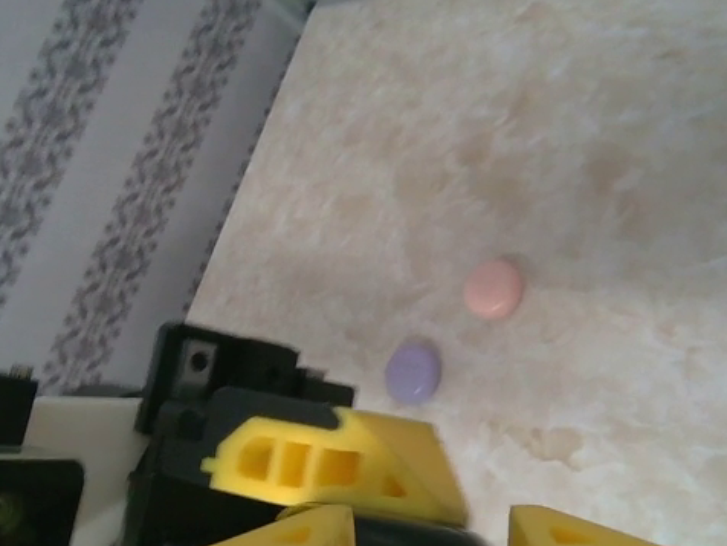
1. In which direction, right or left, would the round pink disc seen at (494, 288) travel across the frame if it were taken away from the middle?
right
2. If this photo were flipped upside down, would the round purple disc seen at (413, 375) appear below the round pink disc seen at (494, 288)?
no
